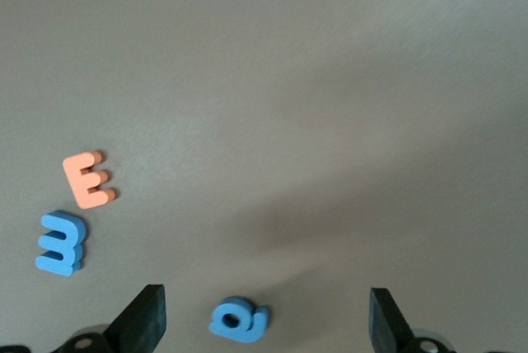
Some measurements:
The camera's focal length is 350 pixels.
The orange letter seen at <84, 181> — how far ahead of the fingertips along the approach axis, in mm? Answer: 43 mm
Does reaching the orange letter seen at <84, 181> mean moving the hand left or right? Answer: left
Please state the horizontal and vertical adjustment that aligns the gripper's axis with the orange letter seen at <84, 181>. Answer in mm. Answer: left: 110 mm, up: 53 mm
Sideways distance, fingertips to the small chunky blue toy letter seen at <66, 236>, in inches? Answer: left: 4.9 in
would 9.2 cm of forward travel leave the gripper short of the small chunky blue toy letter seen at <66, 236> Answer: no
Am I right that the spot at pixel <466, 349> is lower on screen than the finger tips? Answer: yes
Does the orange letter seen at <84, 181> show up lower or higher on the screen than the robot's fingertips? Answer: higher
